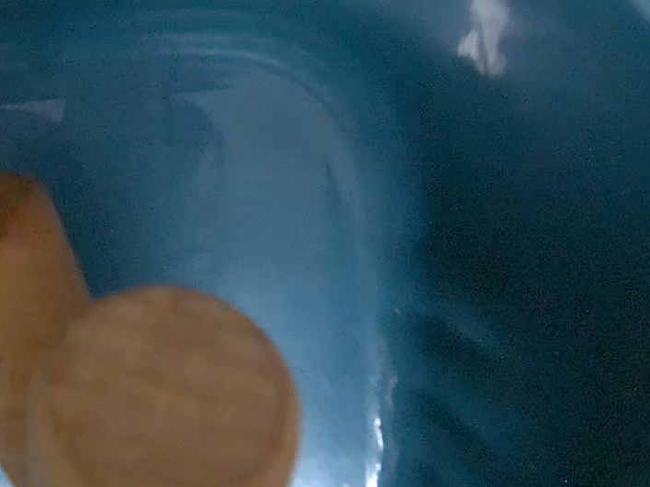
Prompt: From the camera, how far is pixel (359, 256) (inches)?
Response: 4.9 inches

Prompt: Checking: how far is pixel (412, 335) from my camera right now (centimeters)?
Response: 12.7 centimeters

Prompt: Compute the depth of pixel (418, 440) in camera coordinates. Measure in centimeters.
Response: 13.3 centimeters

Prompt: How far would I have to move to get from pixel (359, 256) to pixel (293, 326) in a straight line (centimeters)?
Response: 1.8 centimeters

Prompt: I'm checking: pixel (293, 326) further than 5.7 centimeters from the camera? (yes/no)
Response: yes

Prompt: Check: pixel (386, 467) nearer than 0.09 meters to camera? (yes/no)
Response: no

